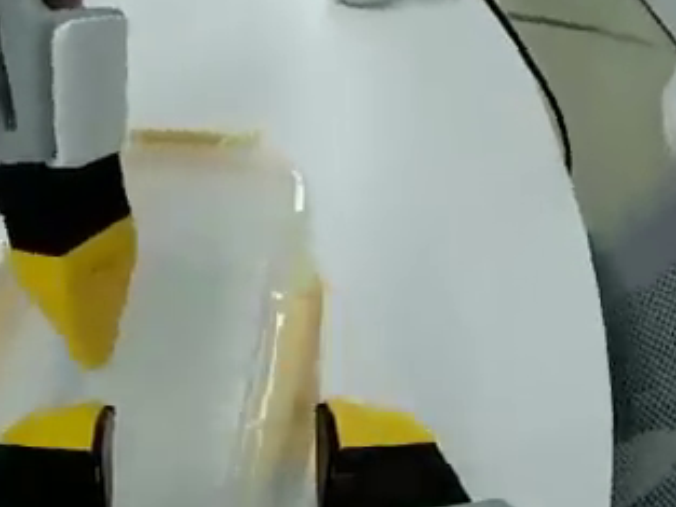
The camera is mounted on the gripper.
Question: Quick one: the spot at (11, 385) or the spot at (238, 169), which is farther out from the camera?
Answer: My answer is the spot at (238, 169).

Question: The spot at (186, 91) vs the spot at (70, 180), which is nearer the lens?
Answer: The spot at (70, 180) is closer to the camera.

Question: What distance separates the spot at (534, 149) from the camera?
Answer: Depth: 27.7 centimeters.

